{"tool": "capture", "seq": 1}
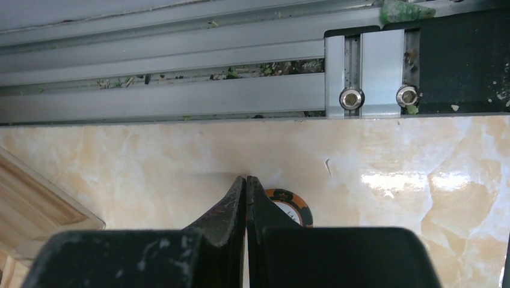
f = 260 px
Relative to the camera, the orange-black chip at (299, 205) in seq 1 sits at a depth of 15 cm.
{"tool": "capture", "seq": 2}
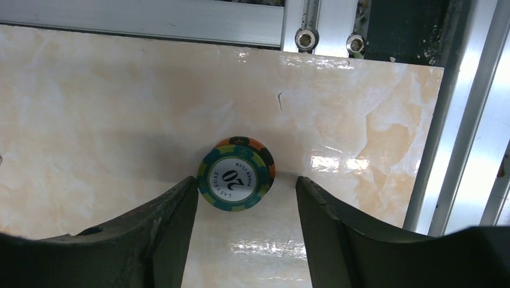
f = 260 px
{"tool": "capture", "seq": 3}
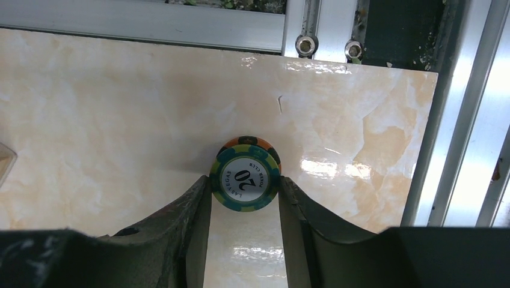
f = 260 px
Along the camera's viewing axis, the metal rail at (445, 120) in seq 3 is 15 cm out.
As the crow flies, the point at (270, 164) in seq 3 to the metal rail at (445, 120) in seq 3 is 10 cm.
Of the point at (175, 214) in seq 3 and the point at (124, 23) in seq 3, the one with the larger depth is the point at (124, 23) in seq 3.
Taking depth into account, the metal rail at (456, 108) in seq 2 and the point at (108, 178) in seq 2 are 20 cm apart.
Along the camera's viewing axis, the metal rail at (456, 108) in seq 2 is 14 cm out.
